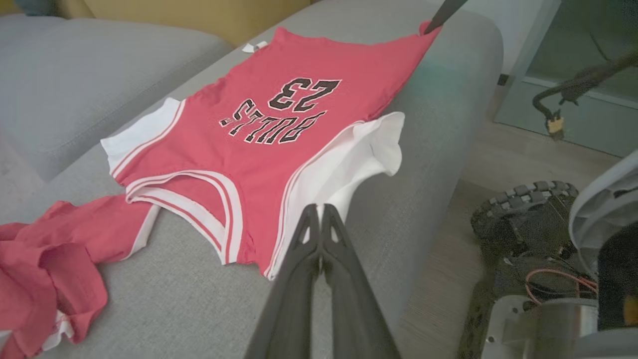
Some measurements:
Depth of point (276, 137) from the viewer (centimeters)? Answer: 30.0 centimeters
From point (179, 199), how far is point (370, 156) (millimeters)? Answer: 231 millimeters
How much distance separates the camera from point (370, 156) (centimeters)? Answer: 14.4 centimeters
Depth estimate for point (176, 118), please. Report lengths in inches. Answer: 14.0 inches
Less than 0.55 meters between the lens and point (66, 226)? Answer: yes
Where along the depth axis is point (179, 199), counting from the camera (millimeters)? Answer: 273 millimeters
